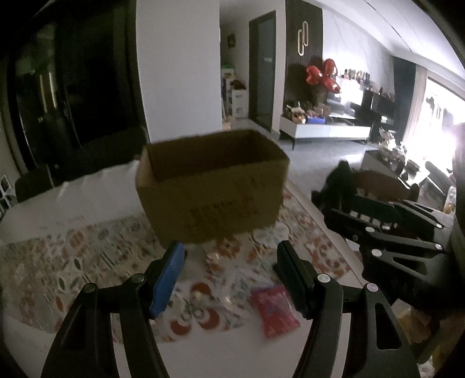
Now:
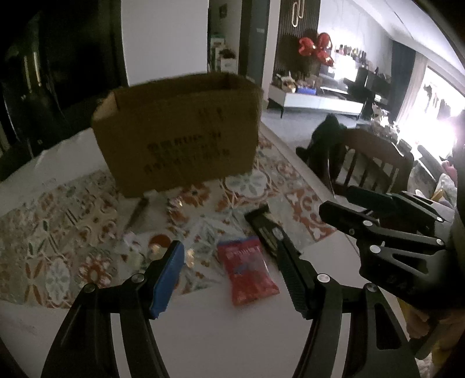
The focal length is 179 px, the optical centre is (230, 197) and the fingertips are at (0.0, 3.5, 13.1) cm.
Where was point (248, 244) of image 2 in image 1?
[276, 290]
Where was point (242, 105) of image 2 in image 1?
[272, 174]
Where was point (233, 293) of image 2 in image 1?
[265, 328]
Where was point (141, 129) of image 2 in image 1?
[184, 197]
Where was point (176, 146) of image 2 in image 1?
[214, 210]
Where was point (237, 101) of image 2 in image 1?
[268, 171]
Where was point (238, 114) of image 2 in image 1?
[268, 181]
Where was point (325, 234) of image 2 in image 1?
[338, 276]
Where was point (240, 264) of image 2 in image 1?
[270, 306]
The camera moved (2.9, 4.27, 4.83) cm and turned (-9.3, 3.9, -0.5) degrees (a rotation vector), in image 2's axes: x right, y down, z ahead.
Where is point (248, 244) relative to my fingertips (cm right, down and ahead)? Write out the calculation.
Same point in image 1: (276, 290)
Lens distortion: too large to triangulate
Estimated depth: about 21.7 cm
Right of the camera = (x - centre x) * depth / focal length = (248 - 230) * 21.7 / 179 = 2.2 cm
Down from the camera = (y - centre y) * depth / focal length = (244 - 197) * 21.7 / 179 = 5.7 cm
From the fingertips = (right, down, depth) - fingertips = (2.2, 5.7, 21.7) - (0.0, 3.5, 13.1) = (2.2, 2.2, 8.6) cm
Between the fingers? no
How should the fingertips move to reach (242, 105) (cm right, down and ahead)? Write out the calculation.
Same point in image 1: (272, 174)
Lens distortion: too large to triangulate
Estimated depth: about 21.0 cm
Right of the camera: about 1.5 cm
Down from the camera: about -12.0 cm
From the fingertips = (right, down, depth) - fingertips = (1.5, -12.0, 21.0) - (0.0, 3.5, 13.1) = (1.5, -15.5, 7.9) cm
Between the fingers? no
